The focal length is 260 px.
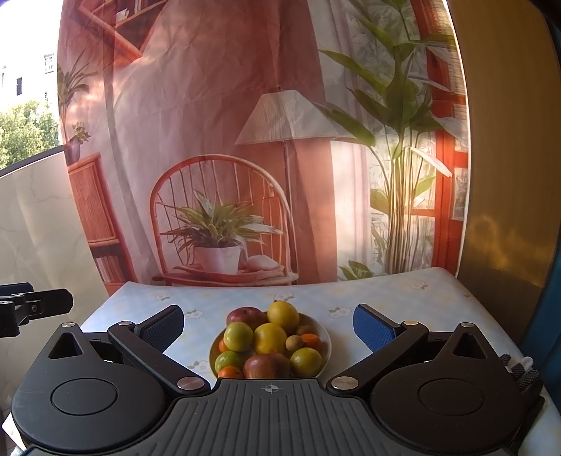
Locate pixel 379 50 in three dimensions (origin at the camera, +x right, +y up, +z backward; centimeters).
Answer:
(26.6, 46.4, -44.9)

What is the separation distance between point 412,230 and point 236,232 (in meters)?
0.48

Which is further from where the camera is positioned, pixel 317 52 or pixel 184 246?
pixel 184 246

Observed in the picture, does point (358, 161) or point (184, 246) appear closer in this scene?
point (358, 161)

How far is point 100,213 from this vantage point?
737mm

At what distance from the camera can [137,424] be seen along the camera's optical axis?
4.0 cm

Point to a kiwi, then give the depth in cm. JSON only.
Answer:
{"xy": [293, 341], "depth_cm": 37.0}

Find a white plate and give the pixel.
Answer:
(324, 331)

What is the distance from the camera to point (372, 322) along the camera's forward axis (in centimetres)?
10.8

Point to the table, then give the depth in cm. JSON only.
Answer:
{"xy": [403, 299], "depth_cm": 49.1}

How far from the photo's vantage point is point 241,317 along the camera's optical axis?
1.410ft

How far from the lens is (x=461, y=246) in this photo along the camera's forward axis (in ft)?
2.00

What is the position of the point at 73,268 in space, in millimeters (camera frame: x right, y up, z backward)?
(-858, -100, -919)

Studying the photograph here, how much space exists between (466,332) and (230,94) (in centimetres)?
63.8

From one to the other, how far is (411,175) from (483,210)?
0.24 metres

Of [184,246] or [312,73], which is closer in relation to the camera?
[312,73]

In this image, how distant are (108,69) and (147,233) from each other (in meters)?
0.54

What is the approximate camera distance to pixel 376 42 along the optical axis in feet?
1.45

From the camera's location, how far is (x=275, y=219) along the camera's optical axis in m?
0.67

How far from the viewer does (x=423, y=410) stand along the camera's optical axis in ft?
0.14
